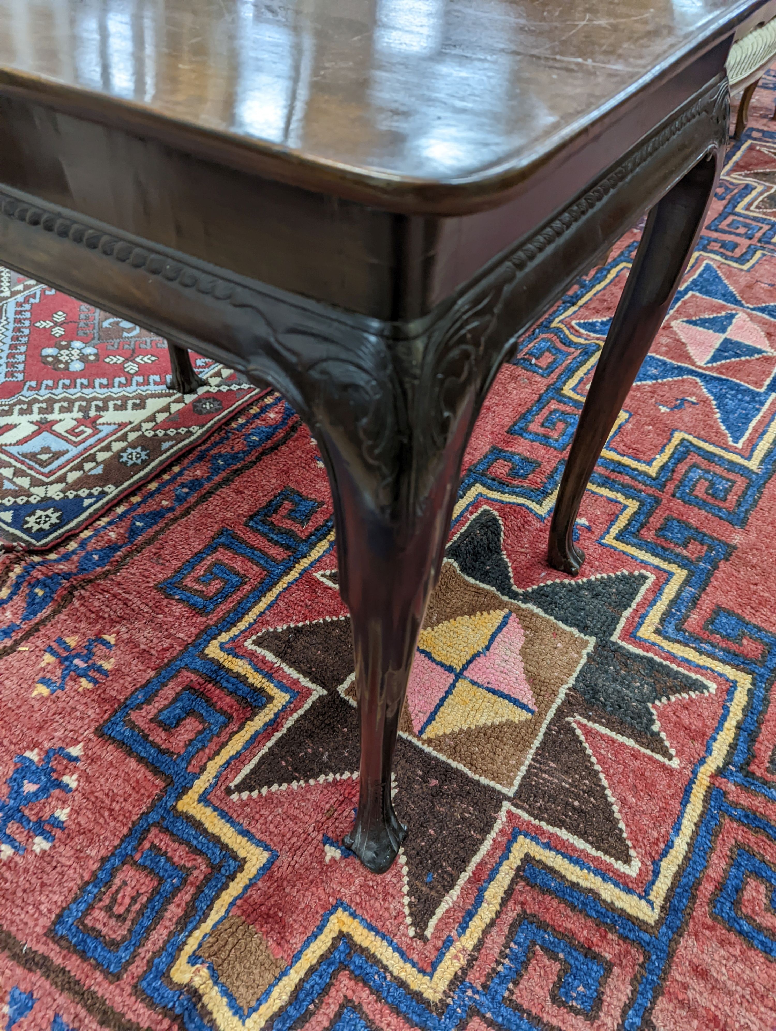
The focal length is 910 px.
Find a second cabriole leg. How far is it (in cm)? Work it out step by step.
Position in the image: (631, 339)
Opposite edges: (550, 562), (720, 147)
Size in the image = sqrt((720 - 550)**2 + (562 - 147)**2) = 448 px
True size ~ 52.0 cm
Distance = focal length * true size / size in the image = 910 * 52.0 / 448 = 105.6 cm
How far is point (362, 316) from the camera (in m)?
0.609
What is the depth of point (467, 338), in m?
0.632
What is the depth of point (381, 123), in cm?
58.0
